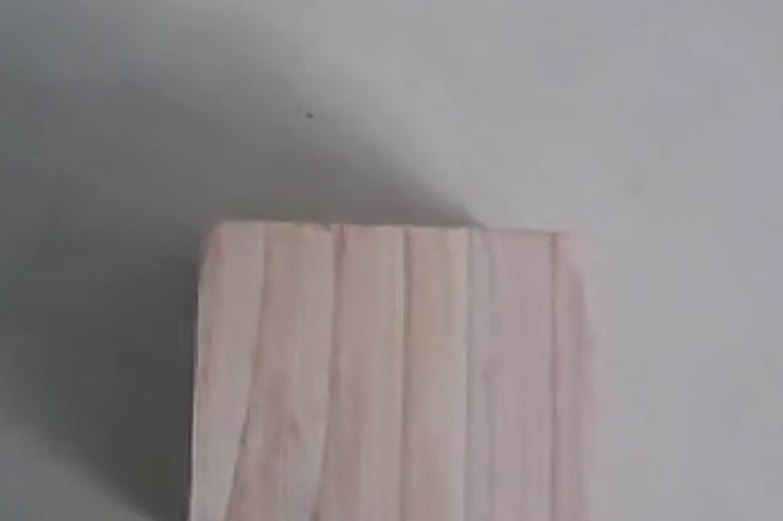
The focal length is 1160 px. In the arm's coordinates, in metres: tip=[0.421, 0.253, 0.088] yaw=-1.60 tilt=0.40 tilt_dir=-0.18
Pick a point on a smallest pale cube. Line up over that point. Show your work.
Smallest pale cube: at (390, 493)
Going straight down, the gripper lands at: (324, 395)
Gap right in the picture ≈ 0.009 m
Gap up in the picture ≈ -0.014 m
Picture right, in the arm's axes = (cos(yaw), sin(yaw)) = (cos(-1.60), sin(-1.60)) = (-0.029, -1.000)
Picture up, in the arm's axes = (-sin(yaw), cos(yaw)) = (1.000, -0.029)
Move = gap right * picture right + gap up * picture up = 0.009 * (-0.029, -1.000) + (-0.014) * (1.000, -0.029) = (-0.014, -0.009) m
Goal = tip + move = (0.421, 0.253) + (-0.014, -0.009) = (0.407, 0.244) m
Length of the move = sqrt((-0.014)^2 + (-0.009)^2) = 0.017 m
Lined up already (within 0.02 m)? 0.017 < 0.02, so yes
